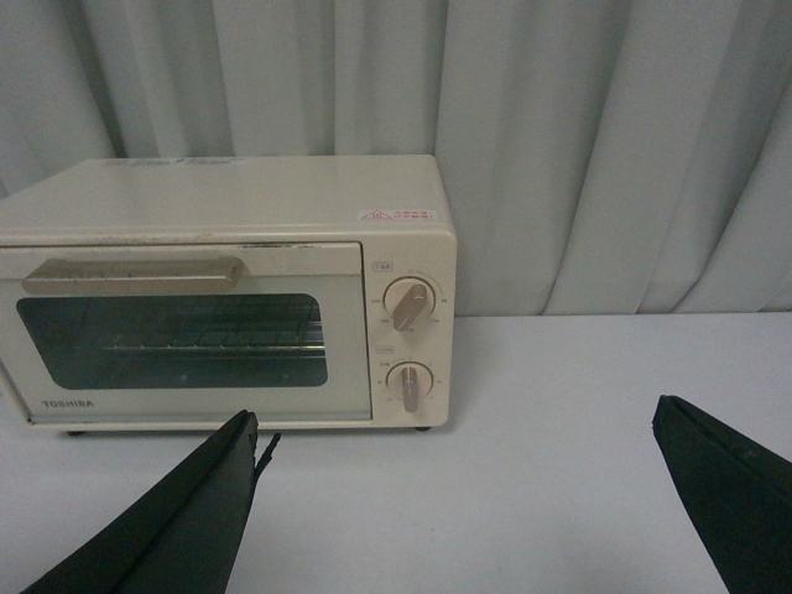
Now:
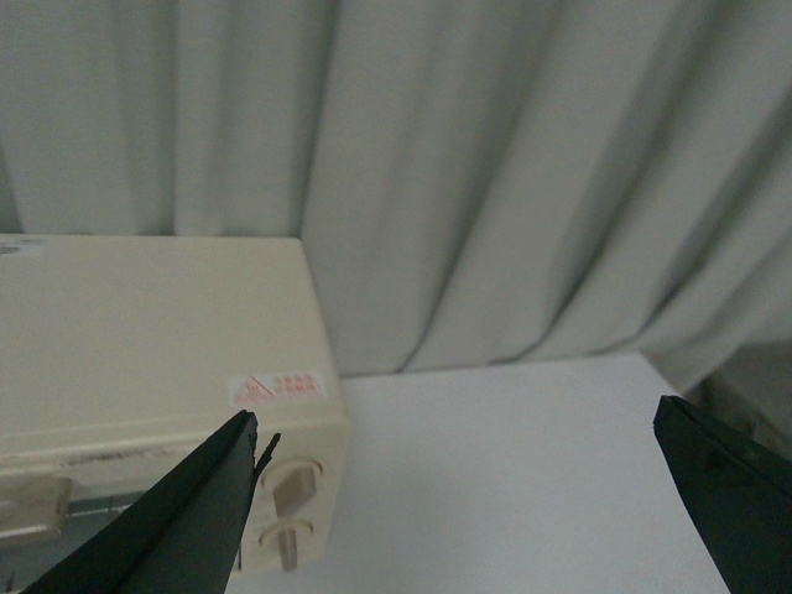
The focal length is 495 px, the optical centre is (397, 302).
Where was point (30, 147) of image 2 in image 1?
[240, 82]
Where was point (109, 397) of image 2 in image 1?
[273, 216]
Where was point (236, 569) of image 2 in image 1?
[368, 417]
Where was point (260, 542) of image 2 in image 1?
[387, 382]
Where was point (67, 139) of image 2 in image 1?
[262, 71]
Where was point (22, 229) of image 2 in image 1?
[235, 154]
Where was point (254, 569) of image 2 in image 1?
[386, 420]
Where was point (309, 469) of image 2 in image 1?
[423, 288]
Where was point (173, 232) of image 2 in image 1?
[334, 152]
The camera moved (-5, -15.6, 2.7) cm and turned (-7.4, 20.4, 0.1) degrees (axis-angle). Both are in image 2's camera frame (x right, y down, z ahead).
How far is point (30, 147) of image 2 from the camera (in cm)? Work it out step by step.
Same point in image 1: (240, 82)
Lens distortion: small
Without the rotation = (240, 82) rotated by (7.4, -20.4, -0.1) degrees = (-16, -61)
Shift in y = -61 - 147 = -208 px
Pixels from centre = -61 - 302 = -363 px
Depth = (focal length × move down - pixels from centre × move ahead) / shift = (495 × (-15.6) - (-363) × 2.7) / (-208) = (-7722 - (-980.1)) / (-208) = -6741.9 / (-208) = 32.4 cm
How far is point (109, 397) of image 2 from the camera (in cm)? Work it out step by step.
Same point in image 1: (273, 216)
Lens distortion: small
Without the rotation = (273, 216) rotated by (7.4, -20.4, -0.1) degrees = (48, 126)
Shift in y = 126 - 397 = -271 px
Pixels from centre = 126 - 302 = -176 px
Depth = (focal length × move down - pixels from centre × move ahead) / shift = (495 × (-15.6) - (-176) × 2.7) / (-271) = (-7722 - (-475.2)) / (-271) = -7246.8 / (-271) = 26.7 cm
